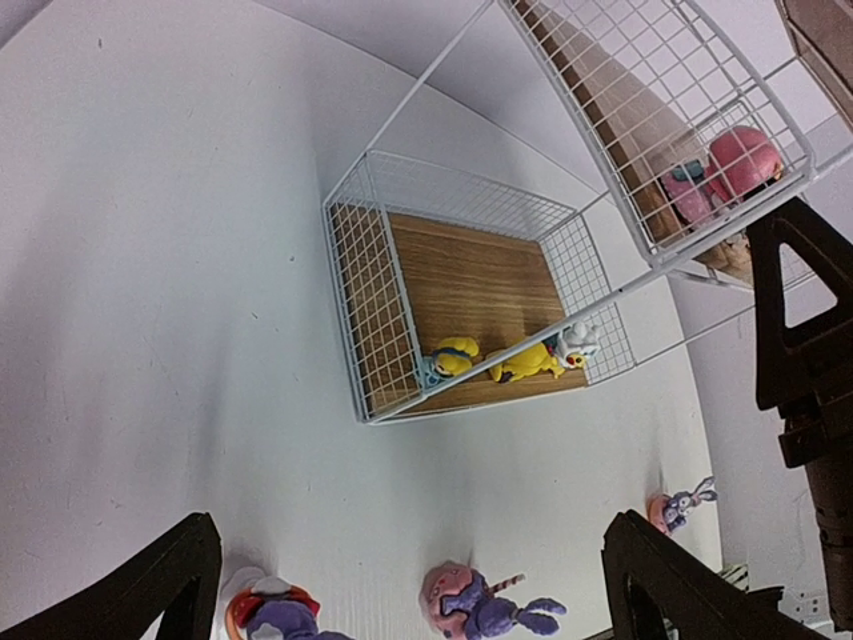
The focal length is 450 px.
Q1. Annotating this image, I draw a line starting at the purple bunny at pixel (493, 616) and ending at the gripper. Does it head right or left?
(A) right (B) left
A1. B

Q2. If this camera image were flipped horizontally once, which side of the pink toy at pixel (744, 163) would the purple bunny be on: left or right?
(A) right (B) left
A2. A

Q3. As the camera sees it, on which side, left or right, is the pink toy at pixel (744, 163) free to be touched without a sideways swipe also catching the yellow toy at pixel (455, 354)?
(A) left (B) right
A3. B

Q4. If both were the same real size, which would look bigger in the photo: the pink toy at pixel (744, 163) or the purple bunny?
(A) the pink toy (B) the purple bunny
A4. A

